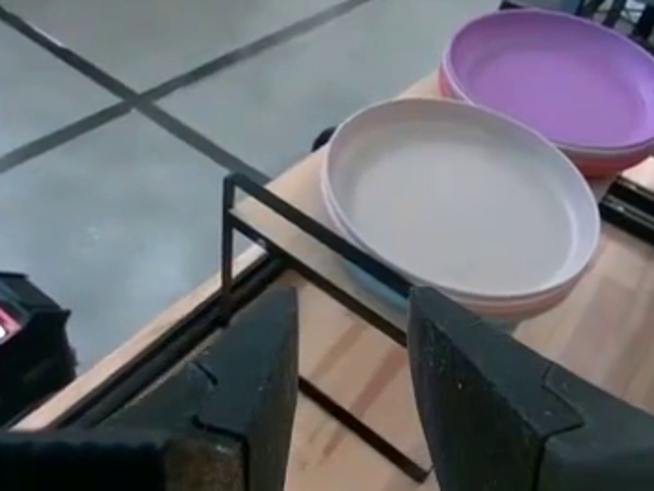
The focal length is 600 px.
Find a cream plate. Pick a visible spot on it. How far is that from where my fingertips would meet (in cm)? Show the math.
Where the fingertips would meet: pixel (362, 315), depth ≈ 11.0 cm
Cream plate: pixel (461, 205), depth ≈ 41.7 cm
Forward = object depth − fingertip depth = 41.7 − 11.0 = 30.7 cm
Right of the fingertips ≈ 9.7 cm
Down from the fingertips ≈ -2.2 cm
Straight-line distance = √(forward² + right² + down²) = √(30.7² + 9.7² + (-2.2)²) = 32.3 cm
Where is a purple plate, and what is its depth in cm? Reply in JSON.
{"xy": [563, 75], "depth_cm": 56.4}
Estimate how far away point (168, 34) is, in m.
2.66
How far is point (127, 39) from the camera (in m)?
2.58
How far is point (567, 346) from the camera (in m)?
0.56
